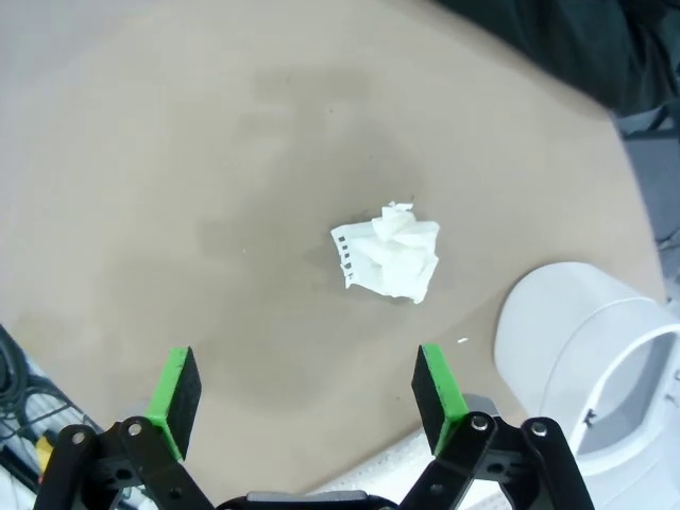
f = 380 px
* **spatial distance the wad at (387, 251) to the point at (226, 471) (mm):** 291
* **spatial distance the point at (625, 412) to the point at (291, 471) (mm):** 334
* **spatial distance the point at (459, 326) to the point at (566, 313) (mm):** 98
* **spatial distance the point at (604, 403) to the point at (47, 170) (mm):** 530
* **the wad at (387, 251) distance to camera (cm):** 26.2
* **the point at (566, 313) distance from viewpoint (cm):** 24.8
